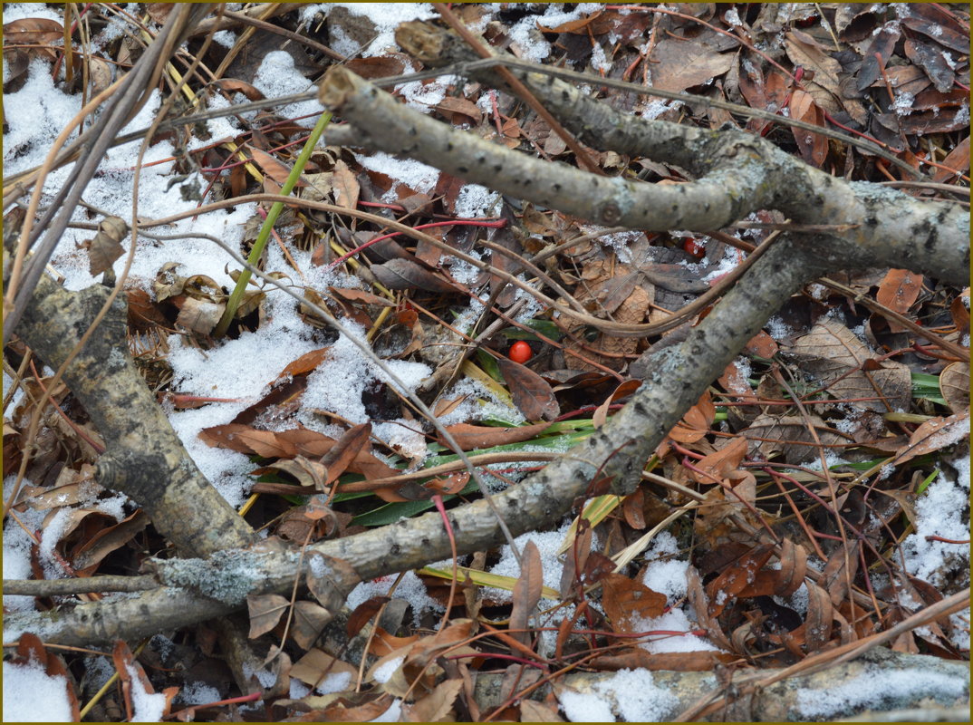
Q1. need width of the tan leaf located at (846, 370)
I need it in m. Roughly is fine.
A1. 0.03 meters

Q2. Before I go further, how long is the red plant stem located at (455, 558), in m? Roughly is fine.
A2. 0.05 meters

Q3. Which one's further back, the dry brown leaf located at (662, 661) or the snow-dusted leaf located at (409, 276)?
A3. the snow-dusted leaf

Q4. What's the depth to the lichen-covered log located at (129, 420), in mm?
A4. 373 millimeters

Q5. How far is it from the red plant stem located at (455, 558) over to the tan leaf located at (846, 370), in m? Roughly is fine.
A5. 0.21 meters

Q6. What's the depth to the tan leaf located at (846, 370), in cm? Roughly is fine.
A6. 44 centimeters

